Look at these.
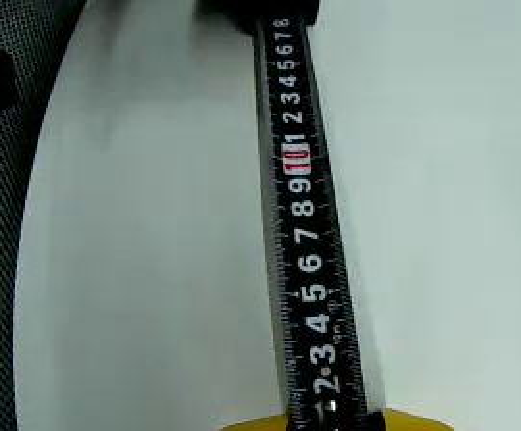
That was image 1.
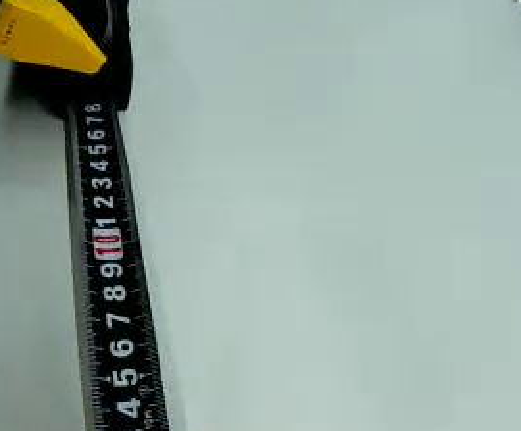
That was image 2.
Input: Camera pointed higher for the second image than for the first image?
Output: yes
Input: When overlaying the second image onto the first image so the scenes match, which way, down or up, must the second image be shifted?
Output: up
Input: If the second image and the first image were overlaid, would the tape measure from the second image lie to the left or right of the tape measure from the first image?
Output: left
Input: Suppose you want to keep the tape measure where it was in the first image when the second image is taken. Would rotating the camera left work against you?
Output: no
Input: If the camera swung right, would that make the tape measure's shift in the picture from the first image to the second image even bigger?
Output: yes
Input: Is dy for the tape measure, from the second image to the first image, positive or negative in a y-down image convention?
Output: negative
